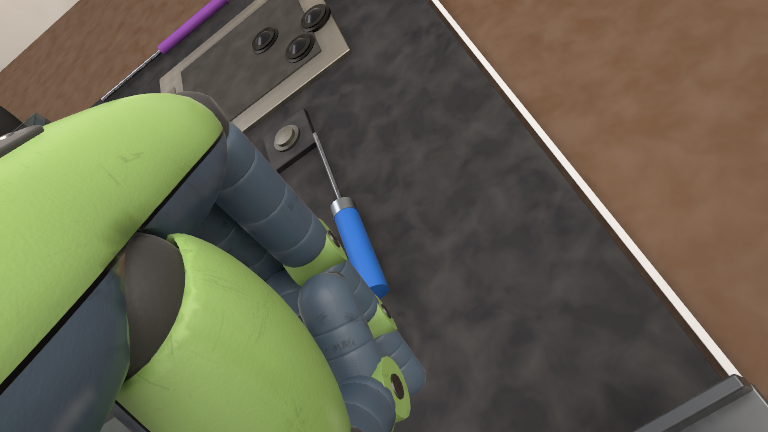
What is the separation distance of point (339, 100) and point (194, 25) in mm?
582

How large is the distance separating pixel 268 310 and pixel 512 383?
0.515 m

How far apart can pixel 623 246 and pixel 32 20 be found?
224.6 centimetres

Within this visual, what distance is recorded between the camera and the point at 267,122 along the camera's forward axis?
0.975m

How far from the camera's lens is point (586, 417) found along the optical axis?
19.95 inches

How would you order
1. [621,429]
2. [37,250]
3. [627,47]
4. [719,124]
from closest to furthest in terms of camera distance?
1. [37,250]
2. [621,429]
3. [719,124]
4. [627,47]

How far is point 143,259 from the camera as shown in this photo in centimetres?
7.7

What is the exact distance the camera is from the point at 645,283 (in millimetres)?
534

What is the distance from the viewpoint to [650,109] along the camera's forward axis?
24.62 inches

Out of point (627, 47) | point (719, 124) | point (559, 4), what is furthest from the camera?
point (559, 4)

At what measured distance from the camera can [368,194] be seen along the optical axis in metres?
0.773

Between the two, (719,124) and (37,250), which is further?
(719,124)

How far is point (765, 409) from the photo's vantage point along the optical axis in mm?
368

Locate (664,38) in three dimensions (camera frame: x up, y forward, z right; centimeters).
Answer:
(21.3, 65.8, 33.6)

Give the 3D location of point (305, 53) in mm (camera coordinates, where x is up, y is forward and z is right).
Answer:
(291, 982, -140)

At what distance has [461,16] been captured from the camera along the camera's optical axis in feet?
2.818

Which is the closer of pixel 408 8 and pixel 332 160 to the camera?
pixel 332 160

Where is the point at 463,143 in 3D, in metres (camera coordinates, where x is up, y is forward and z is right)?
(0.096, 0.728, 0.105)

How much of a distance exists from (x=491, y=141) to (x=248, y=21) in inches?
27.09

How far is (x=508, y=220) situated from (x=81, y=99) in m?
1.310

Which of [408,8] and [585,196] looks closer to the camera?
[585,196]

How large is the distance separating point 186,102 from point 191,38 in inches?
51.17

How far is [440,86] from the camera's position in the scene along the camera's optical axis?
2.618 ft
